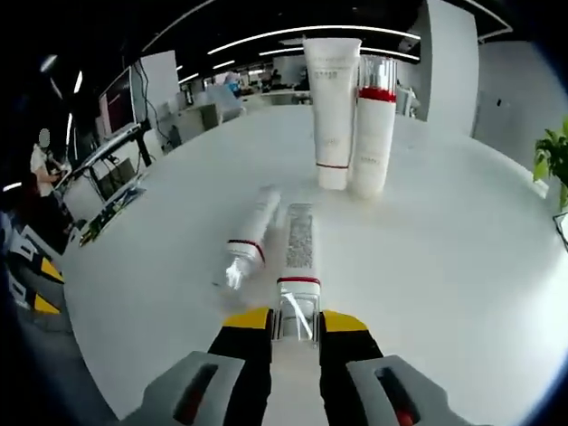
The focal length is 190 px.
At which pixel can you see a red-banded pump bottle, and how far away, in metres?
(373, 127), 0.159 metres

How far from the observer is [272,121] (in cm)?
59.7

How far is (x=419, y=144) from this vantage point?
391 millimetres

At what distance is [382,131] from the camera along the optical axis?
0.158m

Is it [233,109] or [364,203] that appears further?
[233,109]

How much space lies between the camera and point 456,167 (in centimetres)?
28.8

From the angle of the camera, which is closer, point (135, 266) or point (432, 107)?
point (135, 266)

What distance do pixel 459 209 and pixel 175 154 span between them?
25.66 inches

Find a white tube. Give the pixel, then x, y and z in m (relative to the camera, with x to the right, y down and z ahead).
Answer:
(332, 109), at (0.047, -0.105, 0.169)

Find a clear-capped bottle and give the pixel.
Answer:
[250,245]

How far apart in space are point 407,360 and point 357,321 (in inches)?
2.51

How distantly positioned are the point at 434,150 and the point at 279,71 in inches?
209.35

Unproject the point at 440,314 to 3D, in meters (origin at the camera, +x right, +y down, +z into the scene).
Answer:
(0.123, 0.079, 0.098)

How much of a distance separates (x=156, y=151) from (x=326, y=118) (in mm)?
2000

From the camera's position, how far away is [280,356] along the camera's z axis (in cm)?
10.0

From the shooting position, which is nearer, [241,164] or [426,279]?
[426,279]

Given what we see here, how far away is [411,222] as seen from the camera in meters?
0.181

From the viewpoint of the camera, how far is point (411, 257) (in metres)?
0.146

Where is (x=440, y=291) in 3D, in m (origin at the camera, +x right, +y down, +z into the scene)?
(0.134, 0.066, 0.112)

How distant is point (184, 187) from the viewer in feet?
0.961
